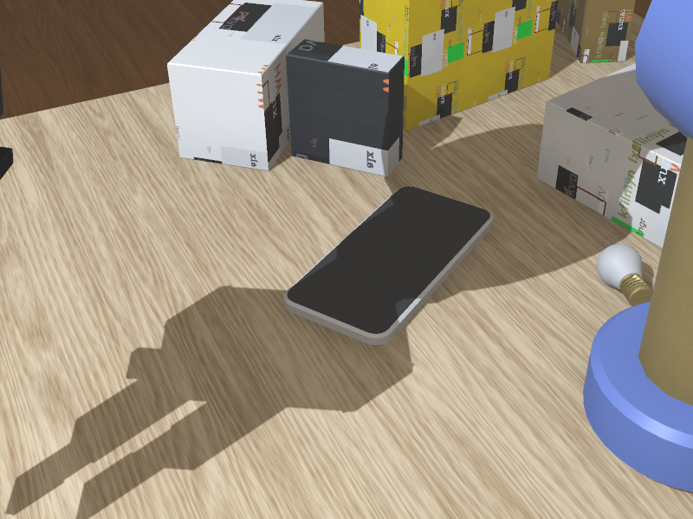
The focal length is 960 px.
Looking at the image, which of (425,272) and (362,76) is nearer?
(425,272)

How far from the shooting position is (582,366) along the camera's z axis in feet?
1.658

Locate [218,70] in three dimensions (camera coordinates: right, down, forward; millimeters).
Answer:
(-84, -125, 631)

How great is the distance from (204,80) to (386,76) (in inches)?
4.86

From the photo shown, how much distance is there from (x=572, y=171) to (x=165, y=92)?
0.333m

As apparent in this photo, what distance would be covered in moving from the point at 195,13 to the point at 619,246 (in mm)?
2368

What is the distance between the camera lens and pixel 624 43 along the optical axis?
788 millimetres

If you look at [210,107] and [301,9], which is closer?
[210,107]

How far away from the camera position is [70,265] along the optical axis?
0.583 metres

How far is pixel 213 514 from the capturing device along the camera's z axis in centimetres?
43.2

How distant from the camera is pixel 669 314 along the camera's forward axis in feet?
1.381

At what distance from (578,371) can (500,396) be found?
0.153 feet

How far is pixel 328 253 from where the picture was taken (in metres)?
0.575

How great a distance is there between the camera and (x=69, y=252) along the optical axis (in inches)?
23.42

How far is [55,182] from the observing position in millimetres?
660

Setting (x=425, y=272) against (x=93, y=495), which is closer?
(x=93, y=495)

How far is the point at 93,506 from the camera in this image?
0.437m

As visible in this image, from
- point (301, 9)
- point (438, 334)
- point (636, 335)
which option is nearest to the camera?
point (636, 335)

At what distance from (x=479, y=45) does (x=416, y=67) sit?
59 millimetres

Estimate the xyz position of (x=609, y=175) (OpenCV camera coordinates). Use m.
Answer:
(0.164, -0.053, 0.599)

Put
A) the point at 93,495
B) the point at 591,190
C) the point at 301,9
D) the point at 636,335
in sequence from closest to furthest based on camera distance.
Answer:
the point at 93,495, the point at 636,335, the point at 591,190, the point at 301,9

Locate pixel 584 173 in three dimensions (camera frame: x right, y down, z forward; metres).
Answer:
(0.153, -0.055, 0.616)

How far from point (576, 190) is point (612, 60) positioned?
219 millimetres
